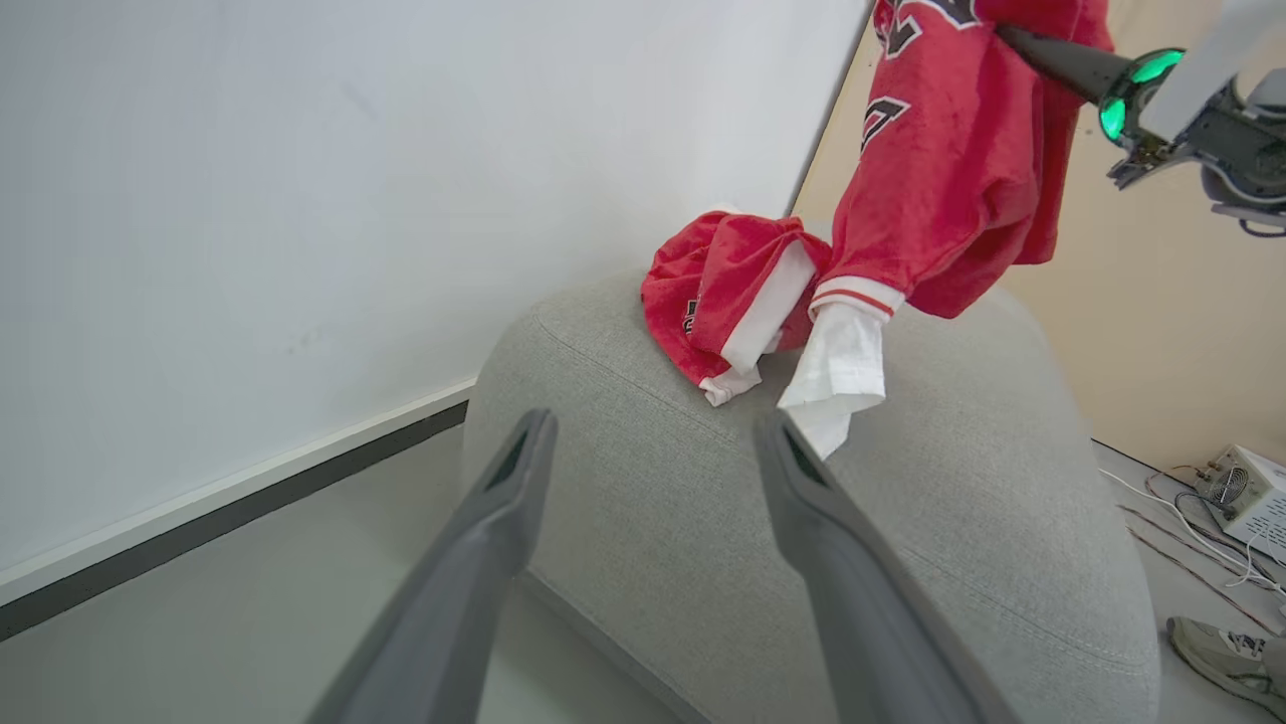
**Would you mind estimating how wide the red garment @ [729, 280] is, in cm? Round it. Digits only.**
13

